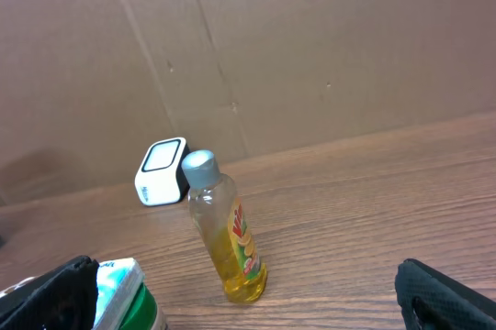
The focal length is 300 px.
In the photo, the yellow bottle located at column 217, row 214 is found to the left of the gripper.
The camera is separated from the yellow bottle located at column 217, row 214 by 27.8 cm.
